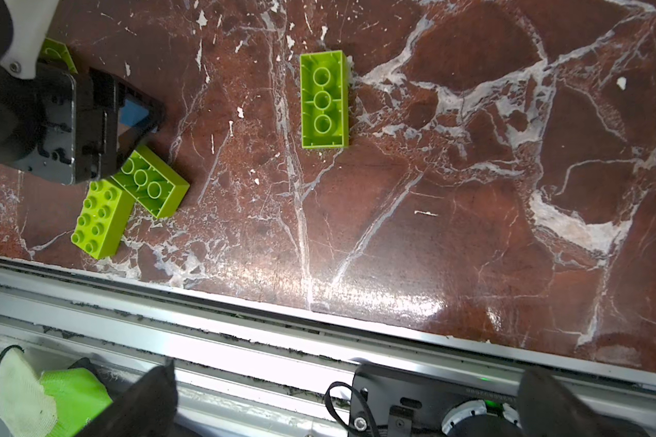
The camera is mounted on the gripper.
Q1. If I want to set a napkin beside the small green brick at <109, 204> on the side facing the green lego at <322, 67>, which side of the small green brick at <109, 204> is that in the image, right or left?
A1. Right

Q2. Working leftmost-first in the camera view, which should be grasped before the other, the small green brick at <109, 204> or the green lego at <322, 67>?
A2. The small green brick

